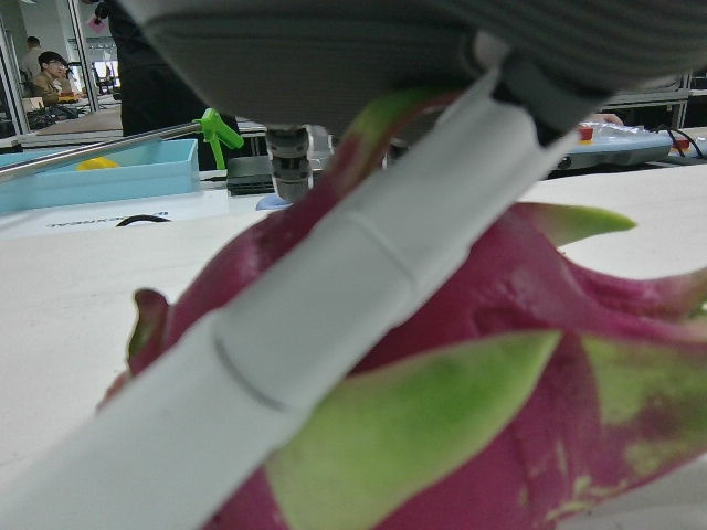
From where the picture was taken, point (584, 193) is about 49.0 cm away.
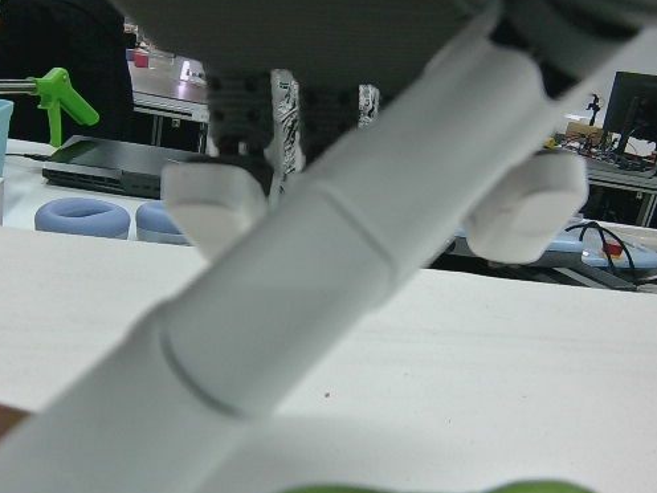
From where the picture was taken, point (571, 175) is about 10.8 cm away.
